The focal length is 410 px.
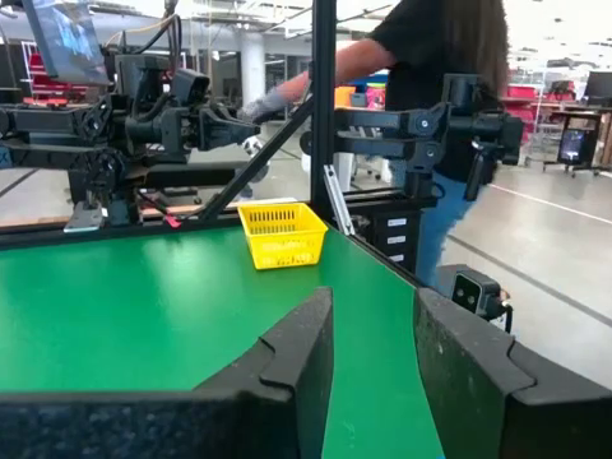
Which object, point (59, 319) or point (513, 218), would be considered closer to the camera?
point (59, 319)

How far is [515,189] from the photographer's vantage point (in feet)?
15.082

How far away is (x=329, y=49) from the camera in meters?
0.769

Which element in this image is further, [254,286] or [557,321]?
[557,321]

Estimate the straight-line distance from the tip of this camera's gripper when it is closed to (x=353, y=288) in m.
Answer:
0.432

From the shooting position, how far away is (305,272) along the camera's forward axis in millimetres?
599

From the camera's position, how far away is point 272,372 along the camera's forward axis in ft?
0.206

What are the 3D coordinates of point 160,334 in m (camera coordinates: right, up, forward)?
(-0.152, -0.110, 0.442)

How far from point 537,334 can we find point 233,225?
1796 millimetres

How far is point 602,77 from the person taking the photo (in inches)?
169.68

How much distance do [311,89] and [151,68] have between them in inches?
11.70

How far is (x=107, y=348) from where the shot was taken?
0.410m

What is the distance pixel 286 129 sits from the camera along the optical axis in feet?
2.605

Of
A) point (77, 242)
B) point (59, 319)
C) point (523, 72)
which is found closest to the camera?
point (59, 319)

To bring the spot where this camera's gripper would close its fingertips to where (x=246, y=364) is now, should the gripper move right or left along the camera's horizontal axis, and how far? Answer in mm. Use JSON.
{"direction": "left", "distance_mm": 28}

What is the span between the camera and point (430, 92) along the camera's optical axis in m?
0.989

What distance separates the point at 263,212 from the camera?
72.9 cm

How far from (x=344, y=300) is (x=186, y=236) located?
35.3cm

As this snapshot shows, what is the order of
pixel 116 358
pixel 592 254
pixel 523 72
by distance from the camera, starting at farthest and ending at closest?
pixel 523 72 → pixel 592 254 → pixel 116 358

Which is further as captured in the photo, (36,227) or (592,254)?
(592,254)

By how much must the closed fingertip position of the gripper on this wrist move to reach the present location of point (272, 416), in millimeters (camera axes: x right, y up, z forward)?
(-22, 0, -64)

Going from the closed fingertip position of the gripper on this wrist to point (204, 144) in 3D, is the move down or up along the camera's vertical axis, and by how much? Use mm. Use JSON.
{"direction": "up", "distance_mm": 145}

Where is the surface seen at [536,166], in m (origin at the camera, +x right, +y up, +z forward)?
(3.089, 0.848, 5.304)

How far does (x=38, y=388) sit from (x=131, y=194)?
1.361 feet

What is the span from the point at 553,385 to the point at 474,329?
0.071 feet

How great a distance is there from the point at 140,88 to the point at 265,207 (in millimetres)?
262

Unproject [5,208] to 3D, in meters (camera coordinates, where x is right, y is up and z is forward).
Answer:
(-2.345, 0.164, 3.400)
